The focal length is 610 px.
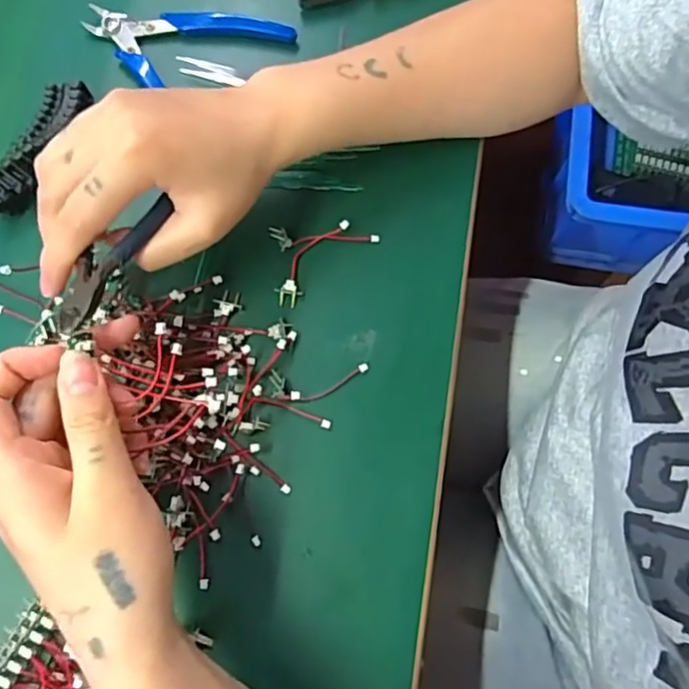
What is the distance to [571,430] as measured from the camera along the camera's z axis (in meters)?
0.432

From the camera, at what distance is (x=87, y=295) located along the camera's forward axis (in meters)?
0.260

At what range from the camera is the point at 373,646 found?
0.318 metres

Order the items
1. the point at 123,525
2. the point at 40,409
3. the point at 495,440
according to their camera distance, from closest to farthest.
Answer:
the point at 123,525, the point at 40,409, the point at 495,440

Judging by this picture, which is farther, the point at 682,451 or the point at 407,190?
the point at 407,190

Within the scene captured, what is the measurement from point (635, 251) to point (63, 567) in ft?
2.105

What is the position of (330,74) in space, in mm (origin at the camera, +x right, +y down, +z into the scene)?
(-8, -143, 315)

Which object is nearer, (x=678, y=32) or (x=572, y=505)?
(x=678, y=32)

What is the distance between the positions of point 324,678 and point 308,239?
0.234m

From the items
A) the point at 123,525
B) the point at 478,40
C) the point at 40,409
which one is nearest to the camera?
the point at 123,525

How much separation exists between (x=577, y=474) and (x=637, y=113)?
228 millimetres

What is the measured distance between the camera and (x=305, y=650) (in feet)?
1.039

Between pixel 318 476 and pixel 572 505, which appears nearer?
pixel 318 476

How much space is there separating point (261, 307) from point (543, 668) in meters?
0.325

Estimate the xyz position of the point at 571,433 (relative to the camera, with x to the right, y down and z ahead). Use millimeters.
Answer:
(156, 60, 431)

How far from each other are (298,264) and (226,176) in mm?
88

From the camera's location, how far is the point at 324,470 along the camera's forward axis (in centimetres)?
33.8

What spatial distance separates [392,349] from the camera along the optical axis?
1.157 feet

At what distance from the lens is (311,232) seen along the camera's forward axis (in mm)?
366

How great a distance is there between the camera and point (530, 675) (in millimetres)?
451

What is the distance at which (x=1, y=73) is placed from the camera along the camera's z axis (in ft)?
1.364

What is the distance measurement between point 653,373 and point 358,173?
20.0cm

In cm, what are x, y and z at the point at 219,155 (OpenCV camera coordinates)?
(-5.9, -8.8, 27.8)
